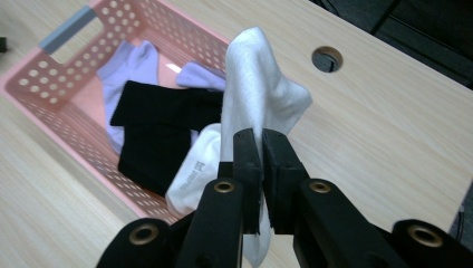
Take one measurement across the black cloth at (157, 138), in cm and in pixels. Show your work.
Real size: about 13.9 cm
Opposite edges: (139, 184), (177, 90)
Apparent size = sqrt((177 - 139)^2 + (184 - 90)^2) = 101 px
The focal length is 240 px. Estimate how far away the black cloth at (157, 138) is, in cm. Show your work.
Depth = focal length * real size / apparent size = 240 * 13.9 / 101 = 33.0 cm
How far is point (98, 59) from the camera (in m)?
0.35
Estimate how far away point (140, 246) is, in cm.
5.4
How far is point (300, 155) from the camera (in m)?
0.33
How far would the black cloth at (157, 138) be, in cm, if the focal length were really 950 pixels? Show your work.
Depth = focal length * real size / apparent size = 950 * 13.9 / 101 = 130.7 cm
